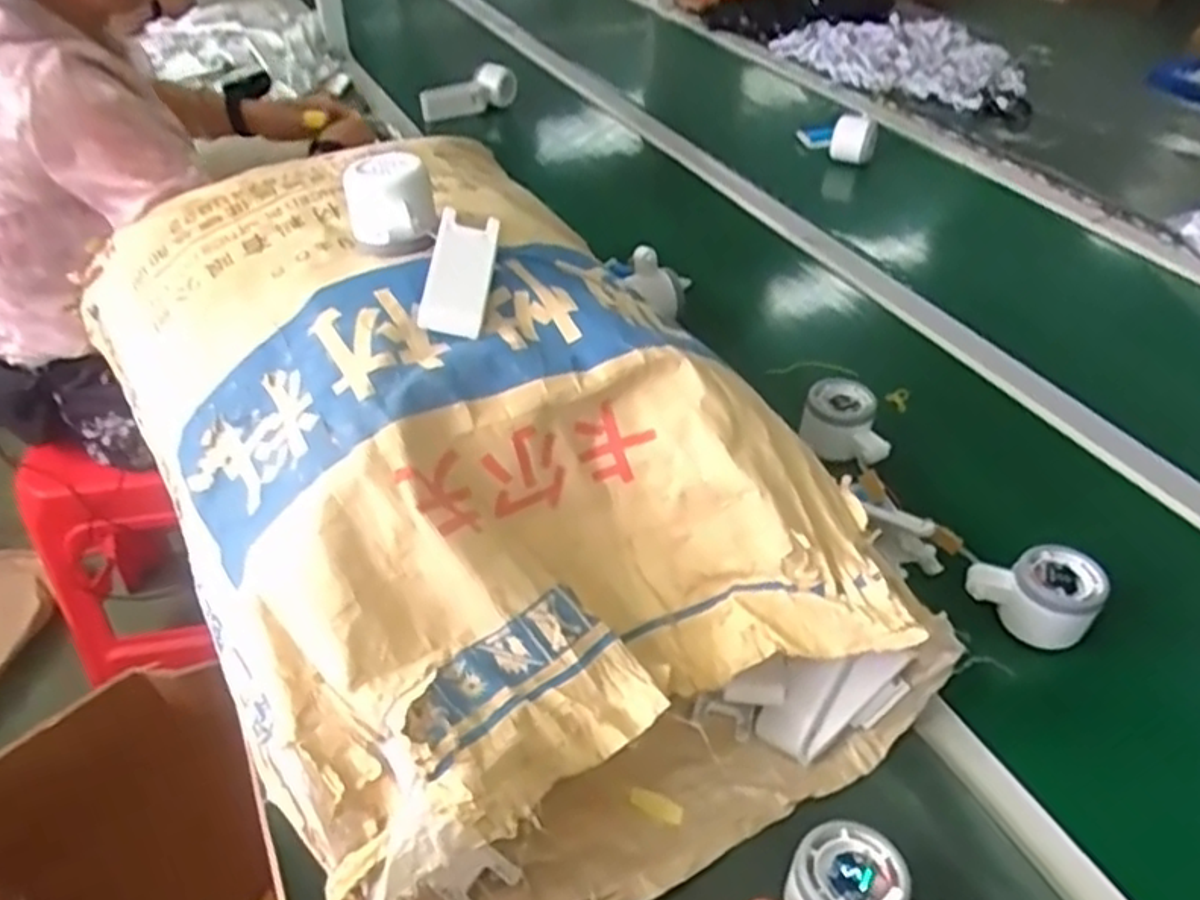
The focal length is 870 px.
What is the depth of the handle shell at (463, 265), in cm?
55.0
